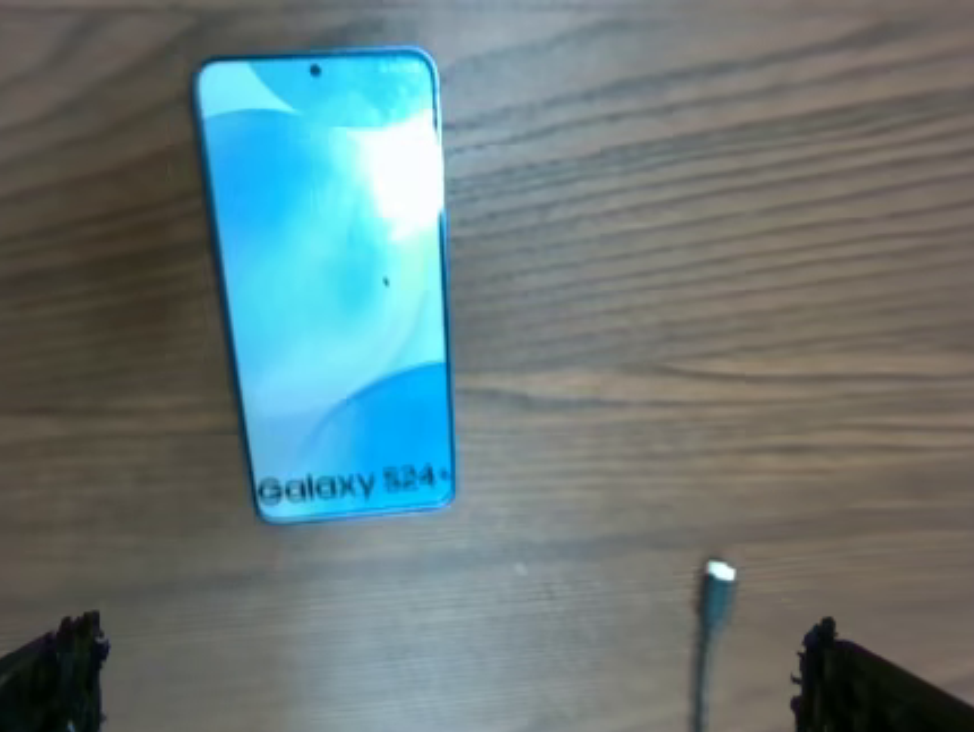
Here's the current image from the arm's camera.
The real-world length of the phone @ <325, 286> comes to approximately 6.1 inches.
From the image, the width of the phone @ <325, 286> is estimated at 2.9 inches.
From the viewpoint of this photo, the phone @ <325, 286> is 9.6 inches away.
